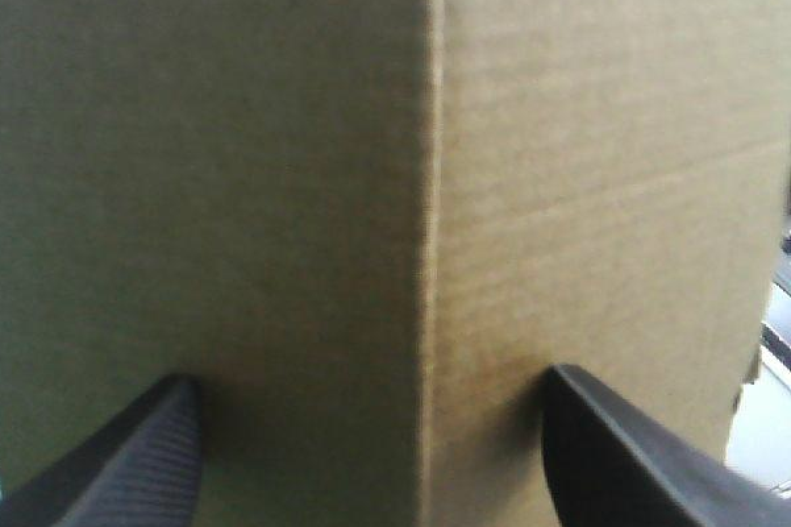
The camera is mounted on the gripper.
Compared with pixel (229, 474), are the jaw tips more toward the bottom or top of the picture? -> top
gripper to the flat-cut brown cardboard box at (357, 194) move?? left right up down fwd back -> 0.3 cm left, then 4.6 cm up, then 1.1 cm back
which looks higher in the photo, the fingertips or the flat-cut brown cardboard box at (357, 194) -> the flat-cut brown cardboard box at (357, 194)
